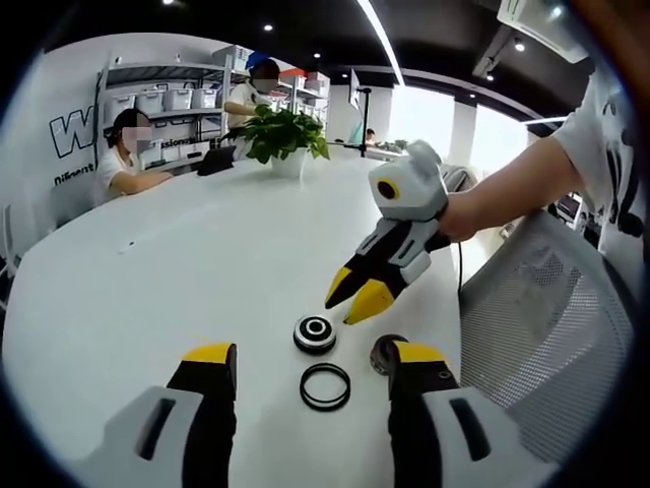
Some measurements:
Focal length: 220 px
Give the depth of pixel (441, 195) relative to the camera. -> approx. 7.7 in
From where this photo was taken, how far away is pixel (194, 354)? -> approx. 3.2 in
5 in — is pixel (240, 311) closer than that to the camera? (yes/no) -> no
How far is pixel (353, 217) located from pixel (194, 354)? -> approx. 18.5 in
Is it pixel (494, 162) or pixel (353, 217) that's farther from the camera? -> pixel (494, 162)
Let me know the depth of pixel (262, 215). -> approx. 19.1 in
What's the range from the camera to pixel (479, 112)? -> approx. 130.6 in
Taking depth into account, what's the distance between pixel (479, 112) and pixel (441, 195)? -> approx. 228.2 in
